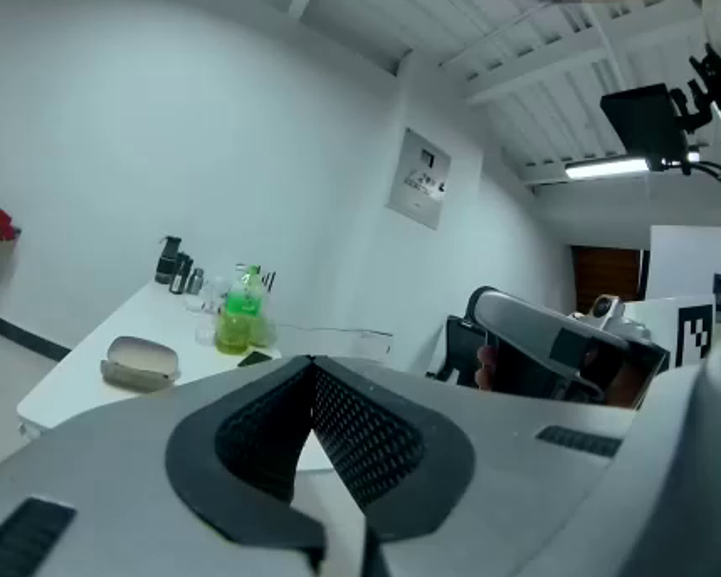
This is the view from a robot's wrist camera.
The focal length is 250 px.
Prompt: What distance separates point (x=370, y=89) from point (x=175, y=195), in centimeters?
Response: Roughly 157.4 cm in a straight line.

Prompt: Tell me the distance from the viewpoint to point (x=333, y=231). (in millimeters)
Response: Looks like 1646 mm.

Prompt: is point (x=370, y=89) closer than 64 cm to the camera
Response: No

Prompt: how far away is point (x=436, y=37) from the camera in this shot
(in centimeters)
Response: About 135.2 cm from the camera.

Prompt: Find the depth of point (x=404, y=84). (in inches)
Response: Depth: 60.5 in.

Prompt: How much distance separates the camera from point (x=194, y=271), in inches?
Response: The depth is 44.0 in.

